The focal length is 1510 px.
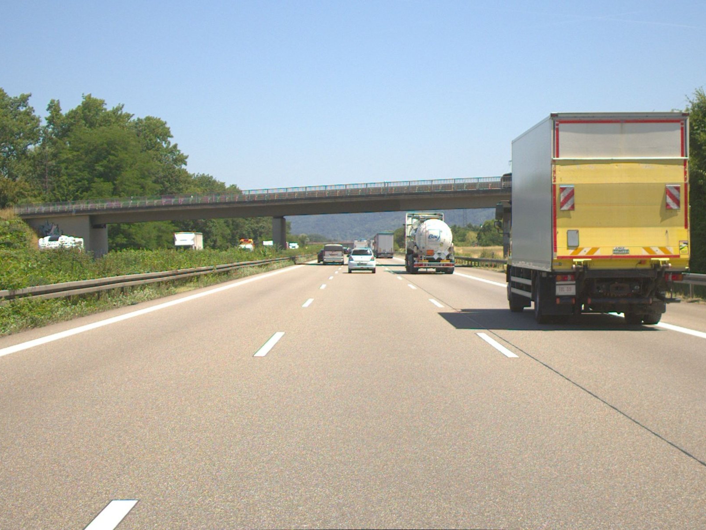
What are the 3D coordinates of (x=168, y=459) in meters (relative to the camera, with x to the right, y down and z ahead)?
(-1.30, 1.37, 10.72)

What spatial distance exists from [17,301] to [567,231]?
31.5ft

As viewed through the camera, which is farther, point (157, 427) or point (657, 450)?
point (157, 427)

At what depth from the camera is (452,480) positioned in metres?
9.82

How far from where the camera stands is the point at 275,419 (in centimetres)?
1320

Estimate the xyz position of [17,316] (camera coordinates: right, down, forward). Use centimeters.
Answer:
(-574, 87, 2597)

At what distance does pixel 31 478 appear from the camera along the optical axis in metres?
9.85

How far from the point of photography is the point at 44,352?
21.2 m

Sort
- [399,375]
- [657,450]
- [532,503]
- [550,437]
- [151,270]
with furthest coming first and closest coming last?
[151,270]
[399,375]
[550,437]
[657,450]
[532,503]

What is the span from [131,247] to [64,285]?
19716 mm

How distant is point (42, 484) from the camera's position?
31.5ft

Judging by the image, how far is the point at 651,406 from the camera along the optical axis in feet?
47.1

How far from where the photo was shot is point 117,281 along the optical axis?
38785 mm

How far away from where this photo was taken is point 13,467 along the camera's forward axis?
407 inches

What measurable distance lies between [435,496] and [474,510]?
1.76ft

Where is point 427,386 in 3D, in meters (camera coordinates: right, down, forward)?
(0.81, 1.31, 16.40)

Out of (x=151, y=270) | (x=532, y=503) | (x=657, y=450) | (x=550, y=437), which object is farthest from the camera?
(x=151, y=270)

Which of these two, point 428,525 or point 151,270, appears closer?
point 428,525

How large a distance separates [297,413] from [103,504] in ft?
16.2

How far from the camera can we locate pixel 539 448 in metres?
11.2

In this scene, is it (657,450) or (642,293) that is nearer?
(657,450)

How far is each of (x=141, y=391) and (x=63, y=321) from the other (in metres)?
13.7

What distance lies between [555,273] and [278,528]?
73.4ft
